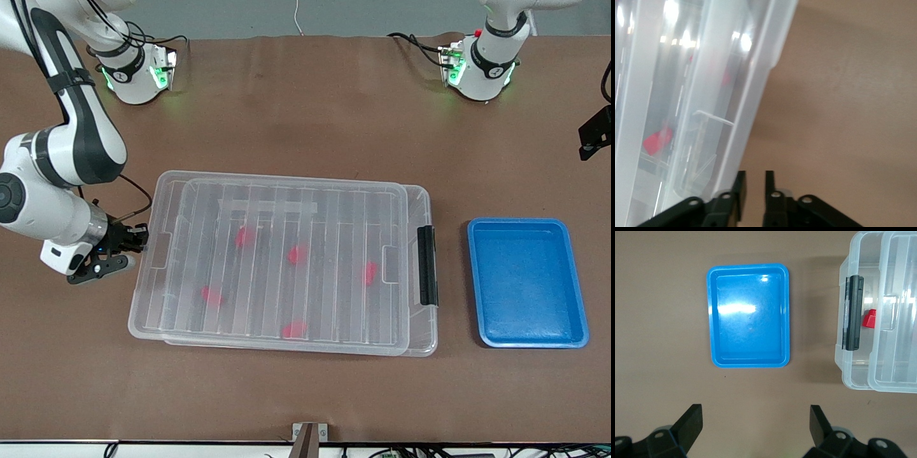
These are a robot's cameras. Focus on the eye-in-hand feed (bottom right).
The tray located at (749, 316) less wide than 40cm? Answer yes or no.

Yes.

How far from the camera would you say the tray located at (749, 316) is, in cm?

About 62.2cm.

